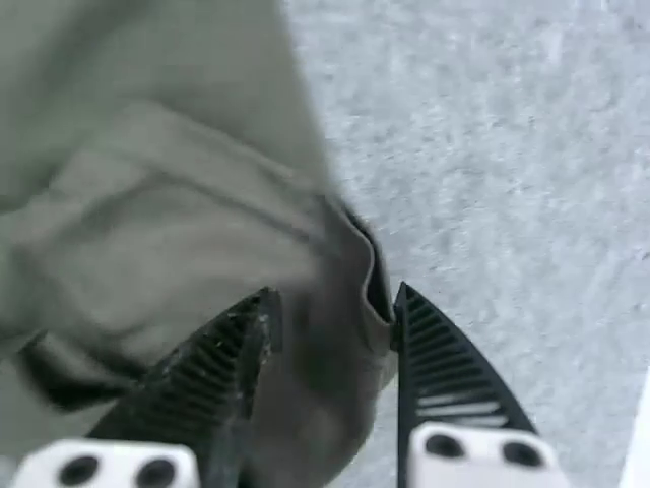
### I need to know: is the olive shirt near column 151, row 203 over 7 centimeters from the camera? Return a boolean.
true

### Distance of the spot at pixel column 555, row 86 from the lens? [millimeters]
About 190 millimeters from the camera.

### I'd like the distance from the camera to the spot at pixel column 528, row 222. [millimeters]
Somewhere near 217 millimeters.

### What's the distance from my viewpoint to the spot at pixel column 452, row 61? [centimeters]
16.9 centimeters or so.

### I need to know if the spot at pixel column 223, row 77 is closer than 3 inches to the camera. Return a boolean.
false

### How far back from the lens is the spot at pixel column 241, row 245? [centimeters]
The spot at pixel column 241, row 245 sits about 15.0 centimeters away.

